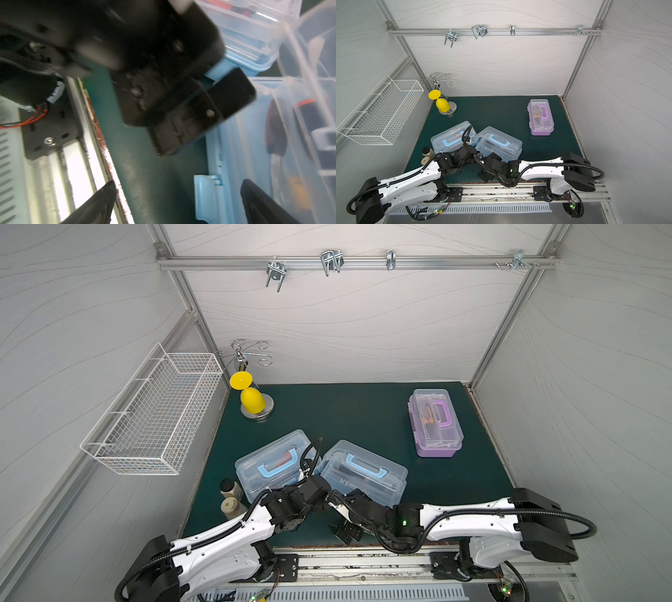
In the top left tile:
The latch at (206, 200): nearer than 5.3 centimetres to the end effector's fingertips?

no

